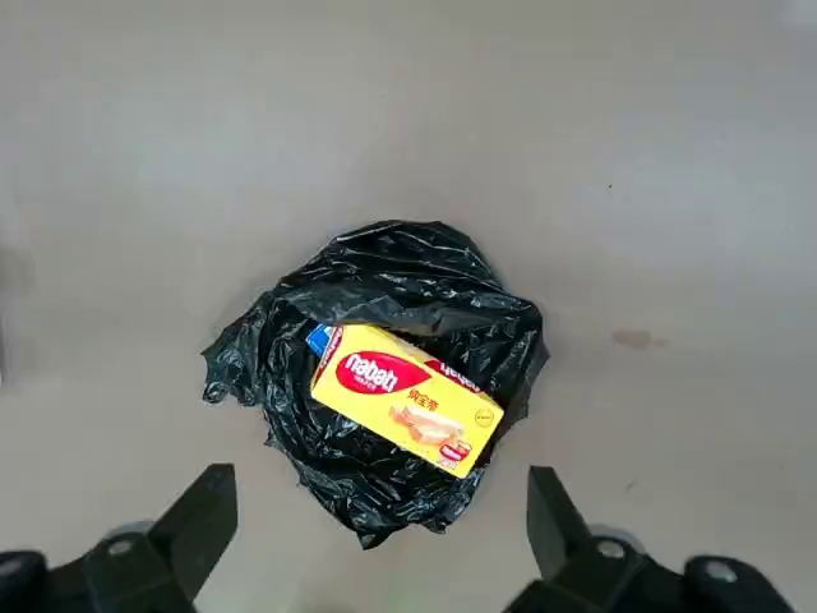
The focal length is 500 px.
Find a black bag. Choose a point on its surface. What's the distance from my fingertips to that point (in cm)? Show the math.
Where the fingertips would meet: at (384, 474), depth ~ 15.6 cm
Black bag: at (415, 280), depth ~ 56.8 cm
Forward = object depth - fingertip depth = 56.8 - 15.6 = 41.2 cm
Right of the fingertips ~ 1.4 cm
Down from the fingertips ~ -8.9 cm
Total distance = sqrt(forward**2 + right**2 + down**2) = sqrt(41.2**2 + 1.4**2 + (-8.9)**2) = 42.2 cm
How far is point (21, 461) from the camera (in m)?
0.66
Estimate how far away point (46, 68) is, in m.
0.55
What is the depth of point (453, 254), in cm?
56.9
